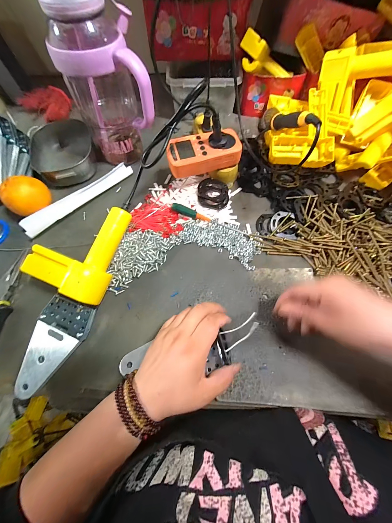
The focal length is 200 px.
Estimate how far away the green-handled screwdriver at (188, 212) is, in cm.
37.2
